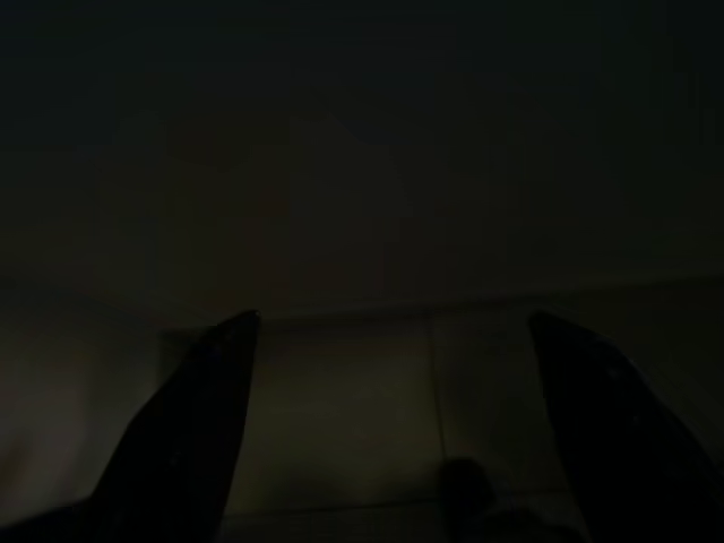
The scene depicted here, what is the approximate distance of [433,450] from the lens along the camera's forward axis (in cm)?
63.0

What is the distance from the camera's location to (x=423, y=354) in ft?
2.175

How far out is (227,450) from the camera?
87 mm
